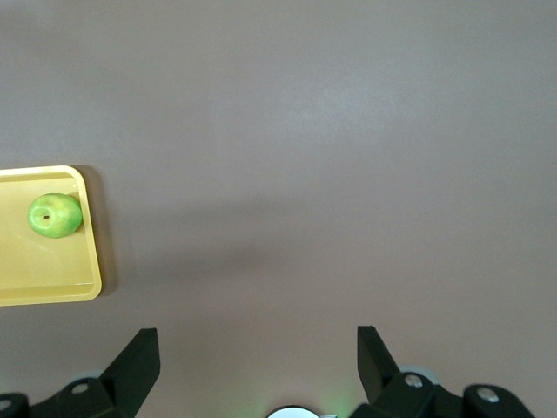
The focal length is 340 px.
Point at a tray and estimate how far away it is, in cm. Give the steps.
Pixel: (43, 270)
Edge pixels: (42, 167), (51, 302)
Apparent span = sqrt((51 - 42)^2 + (302 - 167)^2) = 135 px
Real span: about 26.4 cm
Distance = focal length * real span / apparent span = 340 * 26.4 / 135 = 66.5 cm
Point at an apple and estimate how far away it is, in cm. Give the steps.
Pixel: (55, 217)
Edge pixels: (55, 193), (55, 238)
Apparent span = 238 - 193 = 45 px
Real span: about 8.0 cm
Distance = focal length * real span / apparent span = 340 * 8.0 / 45 = 60.4 cm
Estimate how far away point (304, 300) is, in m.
0.68
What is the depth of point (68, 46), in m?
0.60
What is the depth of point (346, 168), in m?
0.63
